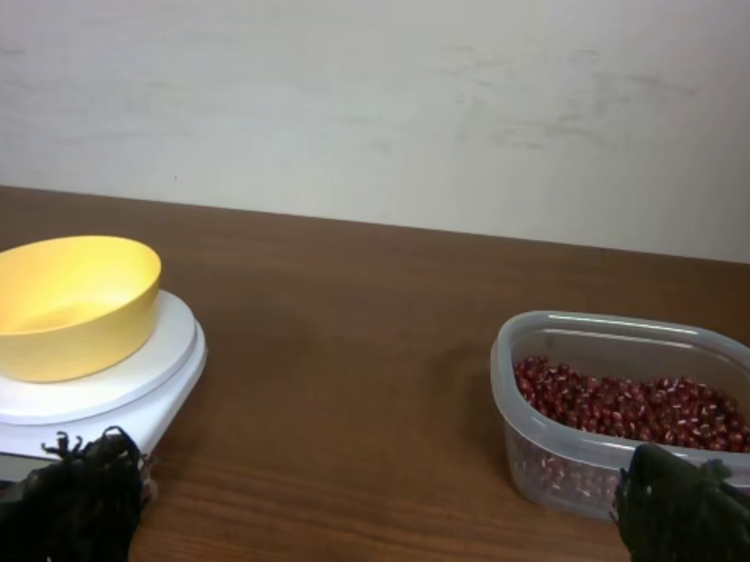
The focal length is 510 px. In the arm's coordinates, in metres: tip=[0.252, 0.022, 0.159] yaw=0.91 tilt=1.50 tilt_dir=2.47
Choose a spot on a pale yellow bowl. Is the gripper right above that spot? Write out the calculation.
Pale yellow bowl: pixel (49, 305)
Spot straight below the gripper: below the image
Gap right in the image: about -0.237 m
Gap up in the image: about 0.240 m
Image right, in the arm's axes = (cos(yaw), sin(yaw)) = (cos(0.91), sin(0.91)) = (0.614, 0.790)
Image up, in the arm's axes = (-sin(yaw), cos(yaw)) = (-0.790, 0.614)
Move = gap right * image right + gap up * image up = -0.237 * (0.614, 0.790) + 0.240 * (-0.790, 0.614) = (-0.335, -0.040) m
New position = tip + move = (0.252, 0.022) + (-0.335, -0.040) = (-0.083, -0.018) m
Length of the move = sqrt((-0.335)^2 + (-0.040)^2) = 0.337 m
Lined up (within 0.02 m)? 0.337 >= 0.02, so no
